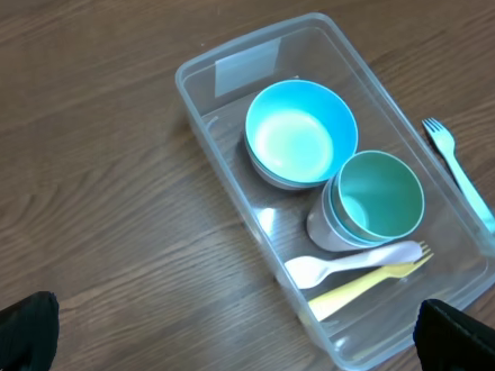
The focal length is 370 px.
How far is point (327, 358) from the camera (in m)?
0.373
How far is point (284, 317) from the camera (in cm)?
38.2
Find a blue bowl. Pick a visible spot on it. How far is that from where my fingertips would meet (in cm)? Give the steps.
Where the fingertips would meet: pixel (234, 311), depth ≈ 9.5 cm
Blue bowl: pixel (300, 125), depth ≈ 43.6 cm
Forward = object depth - fingertip depth = 43.6 - 9.5 = 34.1 cm
Right of the fingertips ≈ 7.5 cm
Down from the fingertips ≈ -10.1 cm
Straight-line distance = √(forward² + right² + down²) = √(34.1² + 7.5² + (-10.1)²) = 36.3 cm
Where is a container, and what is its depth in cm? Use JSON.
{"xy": [296, 50], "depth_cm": 42.5}
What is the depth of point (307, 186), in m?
0.380
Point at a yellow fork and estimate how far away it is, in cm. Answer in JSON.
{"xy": [333, 299], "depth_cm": 38.2}
